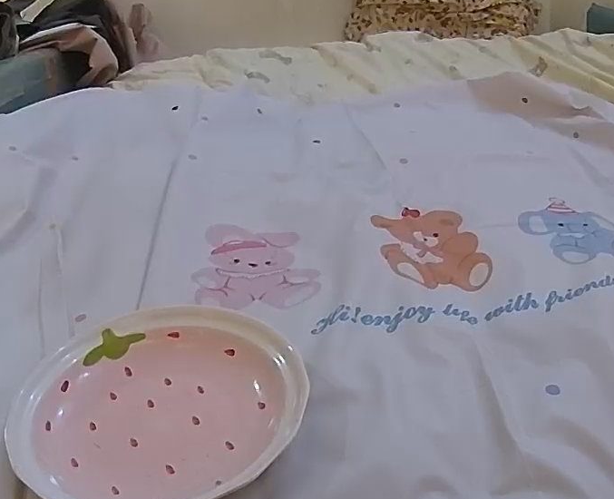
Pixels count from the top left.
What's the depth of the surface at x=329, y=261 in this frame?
0.498 m.

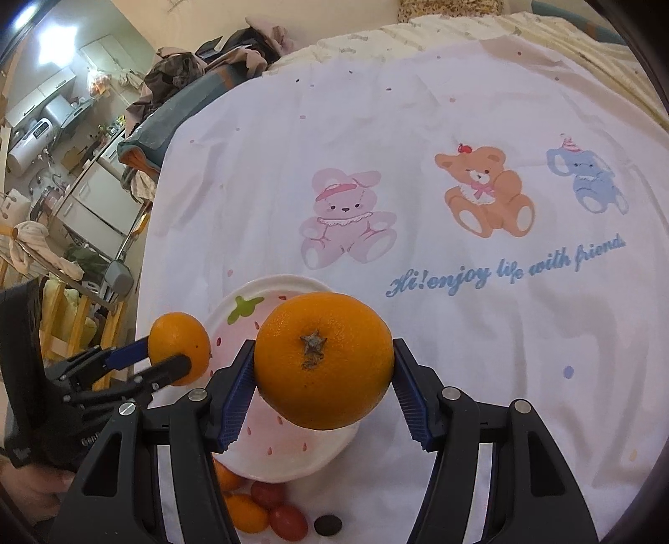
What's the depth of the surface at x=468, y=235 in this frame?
0.211 m.

